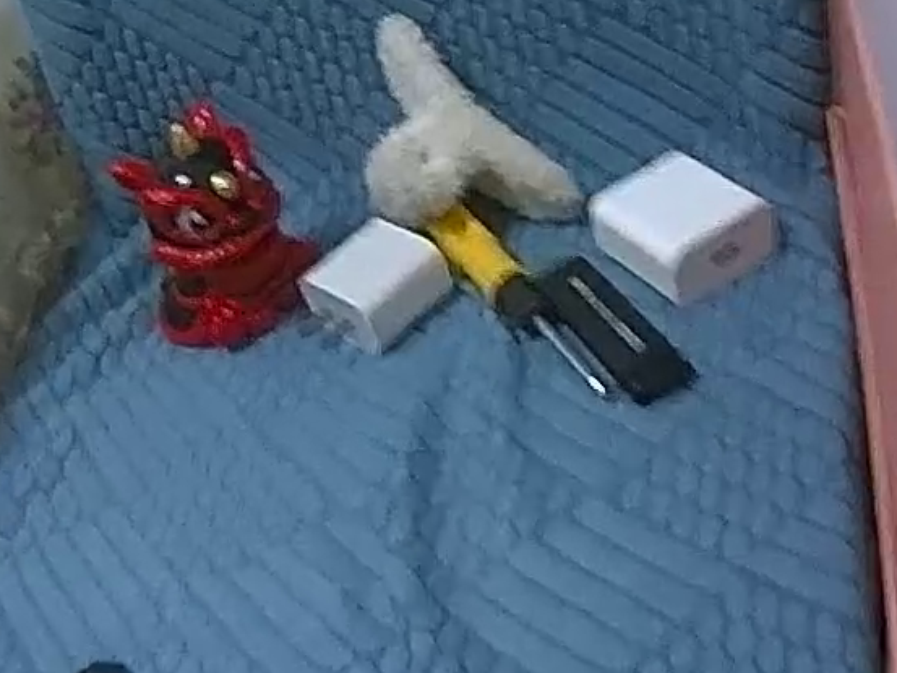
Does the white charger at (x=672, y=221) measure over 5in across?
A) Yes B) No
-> B) No
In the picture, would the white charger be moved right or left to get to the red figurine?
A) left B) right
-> A) left
